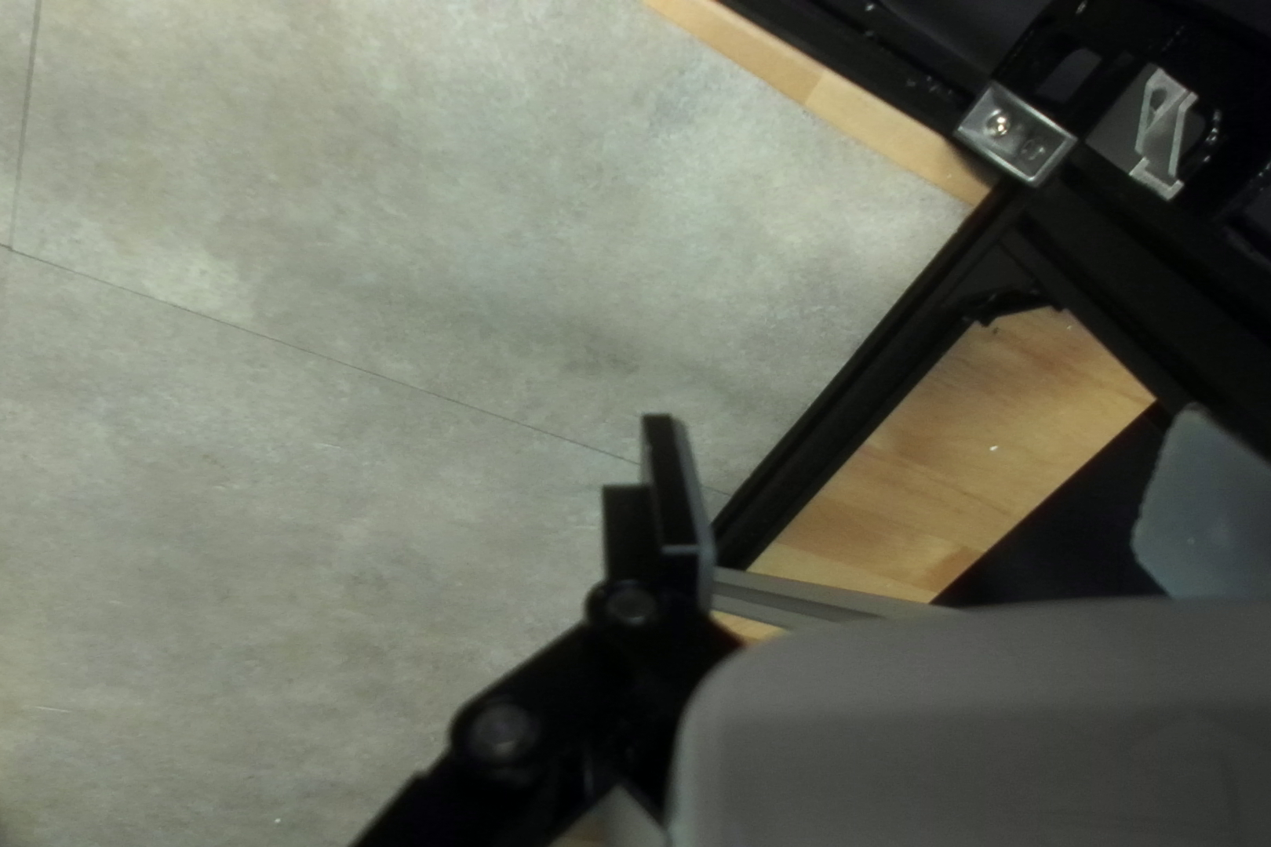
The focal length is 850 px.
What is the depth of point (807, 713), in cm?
7.5
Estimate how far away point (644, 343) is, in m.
0.343
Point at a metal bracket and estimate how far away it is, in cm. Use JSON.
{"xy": [1015, 133], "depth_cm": 29.3}
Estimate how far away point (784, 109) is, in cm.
28.8
